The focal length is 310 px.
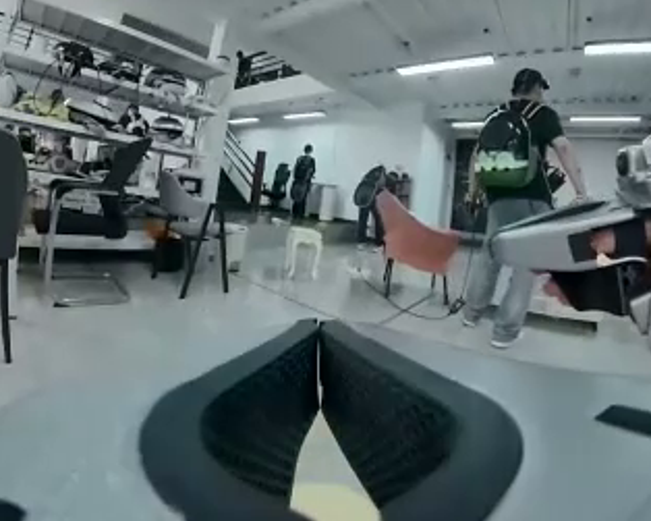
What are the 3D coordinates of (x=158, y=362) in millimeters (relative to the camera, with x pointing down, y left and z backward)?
(455, 685, -1261)

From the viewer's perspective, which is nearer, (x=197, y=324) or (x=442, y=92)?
(x=197, y=324)

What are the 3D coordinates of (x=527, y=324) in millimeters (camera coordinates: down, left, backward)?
(539, -1467, -2169)

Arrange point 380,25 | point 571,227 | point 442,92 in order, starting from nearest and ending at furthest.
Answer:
point 571,227
point 380,25
point 442,92

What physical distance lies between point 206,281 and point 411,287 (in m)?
1.835

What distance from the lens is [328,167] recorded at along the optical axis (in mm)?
5852

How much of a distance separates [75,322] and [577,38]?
5.059 metres

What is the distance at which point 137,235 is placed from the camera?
260.7cm

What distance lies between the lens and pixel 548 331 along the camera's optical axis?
2047 millimetres

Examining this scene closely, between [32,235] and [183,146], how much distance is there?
54.81 inches

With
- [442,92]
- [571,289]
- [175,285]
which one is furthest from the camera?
[442,92]

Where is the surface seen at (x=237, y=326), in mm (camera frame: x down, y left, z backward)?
(379, 481, -1757)

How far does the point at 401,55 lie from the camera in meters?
3.637

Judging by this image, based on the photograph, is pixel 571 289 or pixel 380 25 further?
pixel 380 25

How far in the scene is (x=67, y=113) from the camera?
166.3 cm

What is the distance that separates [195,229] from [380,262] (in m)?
2.544

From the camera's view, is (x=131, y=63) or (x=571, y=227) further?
(x=131, y=63)

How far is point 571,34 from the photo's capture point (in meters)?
2.370

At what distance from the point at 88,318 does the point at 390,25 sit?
3.960 meters

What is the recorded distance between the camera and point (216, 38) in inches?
108.42

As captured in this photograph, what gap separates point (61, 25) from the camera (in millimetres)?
1541

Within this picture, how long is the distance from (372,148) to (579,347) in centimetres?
463.5

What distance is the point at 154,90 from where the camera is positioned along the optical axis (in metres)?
2.041
